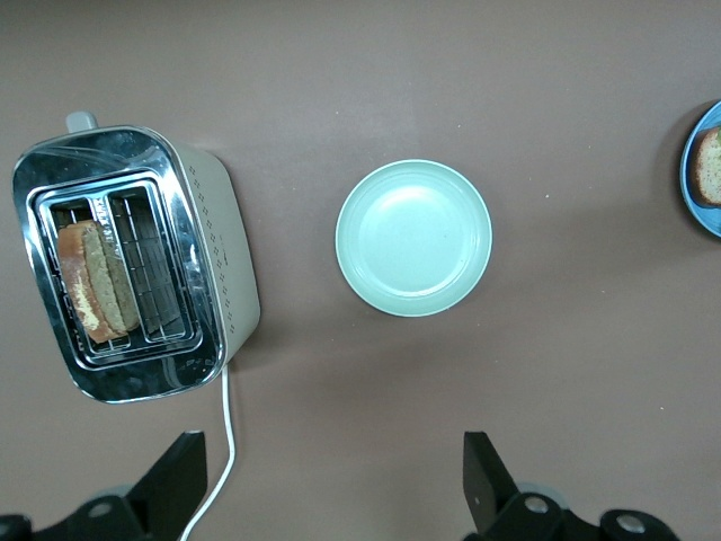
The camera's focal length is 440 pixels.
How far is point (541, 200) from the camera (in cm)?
57.5
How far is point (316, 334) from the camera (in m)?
0.591
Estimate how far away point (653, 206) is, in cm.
58.1
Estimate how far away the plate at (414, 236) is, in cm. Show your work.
Real size ≈ 19.8 cm
Edges: (414, 160), (414, 316)
Apparent size = 316 - 160 = 156 px
Depth = focal length · real size / apparent size = 440 · 19.8 / 156 = 55.8 cm
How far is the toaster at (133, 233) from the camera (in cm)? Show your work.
Real size ≈ 24.4 cm
Edges: (103, 128), (178, 391)
Apparent size = √((178 - 103)² + (391 - 128)²) = 273 px
Depth = focal length · real size / apparent size = 440 · 24.4 / 273 = 39.3 cm
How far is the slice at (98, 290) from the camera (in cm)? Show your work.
Real size ≈ 10.0 cm
Edges: (75, 224), (116, 338)
Apparent size = √((116 - 75)² + (338 - 224)²) = 121 px
Depth = focal length · real size / apparent size = 440 · 10.0 / 121 = 36.4 cm
